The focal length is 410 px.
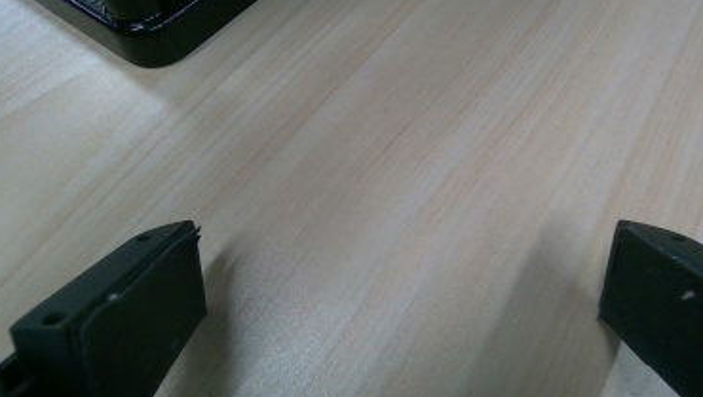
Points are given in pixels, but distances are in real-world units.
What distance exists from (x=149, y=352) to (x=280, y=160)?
0.062 metres

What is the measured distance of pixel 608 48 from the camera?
0.135m

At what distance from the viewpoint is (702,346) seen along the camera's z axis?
0.063 metres

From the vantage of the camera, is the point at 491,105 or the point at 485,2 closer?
the point at 491,105

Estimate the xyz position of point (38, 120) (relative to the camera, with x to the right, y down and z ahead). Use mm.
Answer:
(-92, -23, 123)

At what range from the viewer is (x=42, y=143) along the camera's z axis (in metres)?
0.120

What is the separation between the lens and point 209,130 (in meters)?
0.121

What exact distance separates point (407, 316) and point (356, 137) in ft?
0.171

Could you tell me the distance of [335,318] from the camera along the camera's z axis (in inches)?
3.77

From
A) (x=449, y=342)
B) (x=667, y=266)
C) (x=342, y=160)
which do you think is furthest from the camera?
(x=342, y=160)

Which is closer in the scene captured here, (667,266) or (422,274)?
(667,266)

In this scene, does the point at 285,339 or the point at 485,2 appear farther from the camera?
the point at 485,2

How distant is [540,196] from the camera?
0.361 ft

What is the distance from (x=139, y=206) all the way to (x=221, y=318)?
3.9cm

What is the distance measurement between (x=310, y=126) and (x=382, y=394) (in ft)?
0.243

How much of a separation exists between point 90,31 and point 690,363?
0.574 feet

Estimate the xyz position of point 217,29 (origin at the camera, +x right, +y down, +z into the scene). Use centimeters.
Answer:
(-4.4, -5.6, 13.9)

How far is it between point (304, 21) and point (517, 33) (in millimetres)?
72

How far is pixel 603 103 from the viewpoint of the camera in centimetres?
12.4

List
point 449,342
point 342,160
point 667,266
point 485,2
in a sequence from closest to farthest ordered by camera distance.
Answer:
point 667,266
point 449,342
point 342,160
point 485,2

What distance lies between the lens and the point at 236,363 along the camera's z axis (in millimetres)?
91

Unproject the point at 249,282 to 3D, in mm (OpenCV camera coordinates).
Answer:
(-25, 20, 100)

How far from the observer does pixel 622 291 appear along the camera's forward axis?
79 mm
